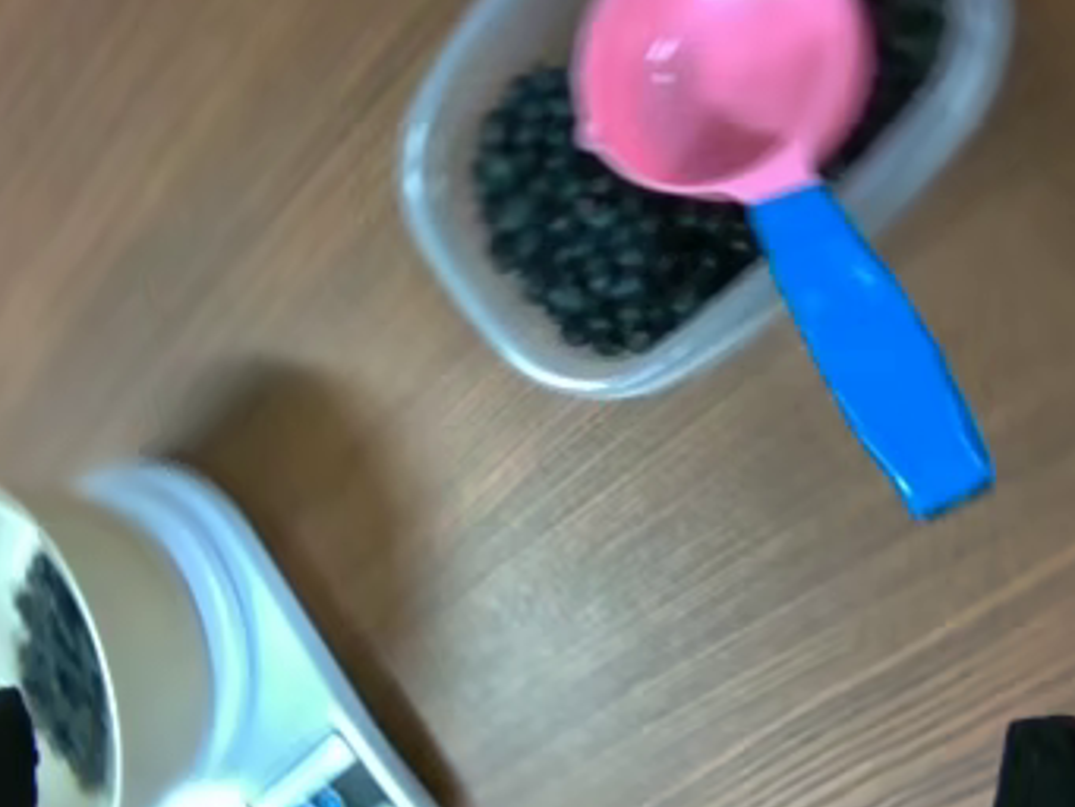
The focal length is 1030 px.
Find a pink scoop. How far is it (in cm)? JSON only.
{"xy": [720, 67], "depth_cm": 27.1}
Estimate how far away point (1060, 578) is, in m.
0.294
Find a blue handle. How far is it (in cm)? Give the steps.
Pixel: (881, 367)
Endpoints: (788, 196), (956, 500)
Span in pixels = √((956 - 788)² + (500 - 196)²) = 347 px
Physical span ≈ 8.0 cm
Distance from the camera = focal length × physical span / span in pixels = 1030 × 8.0 / 347 = 23.7 cm
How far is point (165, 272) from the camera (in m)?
0.457
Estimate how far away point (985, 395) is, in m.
0.300
